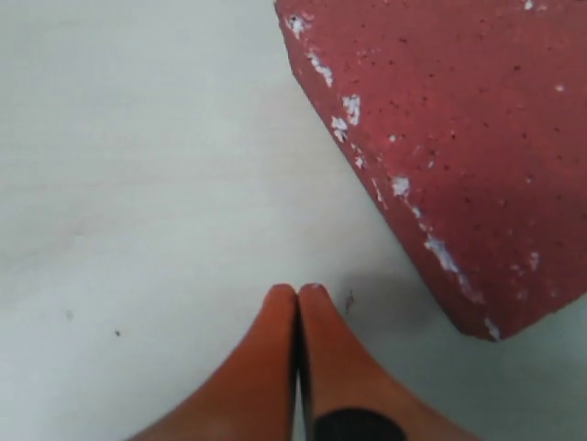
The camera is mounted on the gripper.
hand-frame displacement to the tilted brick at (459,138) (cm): right by 4.3 / up by 4.5 / forward by 1.9
